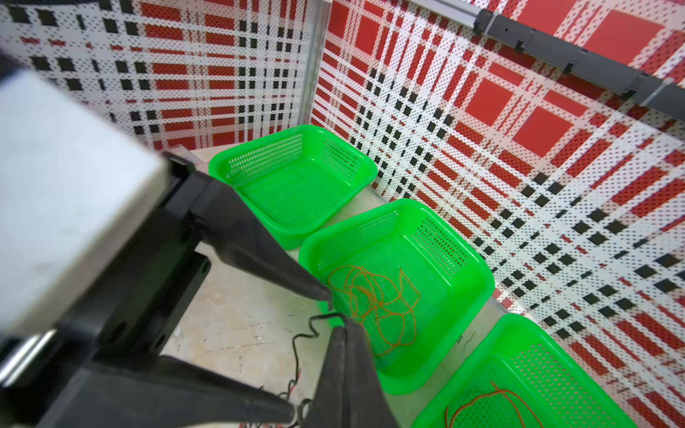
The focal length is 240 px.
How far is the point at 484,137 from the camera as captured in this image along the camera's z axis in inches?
21.20

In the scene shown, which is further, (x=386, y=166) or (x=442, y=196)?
(x=386, y=166)

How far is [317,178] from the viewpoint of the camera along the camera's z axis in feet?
2.318

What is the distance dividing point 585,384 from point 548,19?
57.9 cm

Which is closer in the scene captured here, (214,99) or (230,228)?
(230,228)

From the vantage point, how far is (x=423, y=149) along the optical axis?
0.651m

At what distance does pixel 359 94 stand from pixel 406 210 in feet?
1.211

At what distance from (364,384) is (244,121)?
0.824 m

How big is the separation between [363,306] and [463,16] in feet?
1.846

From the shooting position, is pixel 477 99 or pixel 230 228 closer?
pixel 230 228

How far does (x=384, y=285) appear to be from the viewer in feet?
1.712

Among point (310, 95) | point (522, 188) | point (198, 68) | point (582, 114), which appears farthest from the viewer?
point (310, 95)

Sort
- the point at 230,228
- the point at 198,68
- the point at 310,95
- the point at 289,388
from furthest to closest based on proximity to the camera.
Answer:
the point at 310,95 → the point at 198,68 → the point at 289,388 → the point at 230,228

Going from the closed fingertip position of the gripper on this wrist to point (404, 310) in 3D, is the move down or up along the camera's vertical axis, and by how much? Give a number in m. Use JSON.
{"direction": "down", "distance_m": 0.142}

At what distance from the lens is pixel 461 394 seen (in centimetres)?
41.3

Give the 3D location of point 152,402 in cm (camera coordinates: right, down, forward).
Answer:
(-6.4, 6.0, 8.0)

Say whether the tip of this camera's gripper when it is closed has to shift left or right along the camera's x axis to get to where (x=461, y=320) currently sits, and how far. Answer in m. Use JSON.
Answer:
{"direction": "right", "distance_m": 0.199}

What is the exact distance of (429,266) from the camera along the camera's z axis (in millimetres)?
596

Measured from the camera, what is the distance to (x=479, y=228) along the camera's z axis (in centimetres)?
61.5

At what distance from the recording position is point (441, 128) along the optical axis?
59.9 centimetres

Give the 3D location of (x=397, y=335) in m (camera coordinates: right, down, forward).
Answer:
(0.100, 0.221, 0.455)

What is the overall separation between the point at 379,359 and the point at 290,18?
0.810 metres

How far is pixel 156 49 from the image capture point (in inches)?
20.15

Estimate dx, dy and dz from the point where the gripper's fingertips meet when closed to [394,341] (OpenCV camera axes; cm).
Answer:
(9.1, 17.6, 35.0)

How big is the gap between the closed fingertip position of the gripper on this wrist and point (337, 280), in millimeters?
409

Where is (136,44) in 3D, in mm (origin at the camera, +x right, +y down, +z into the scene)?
(-427, -316, 487)

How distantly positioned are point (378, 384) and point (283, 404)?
60mm
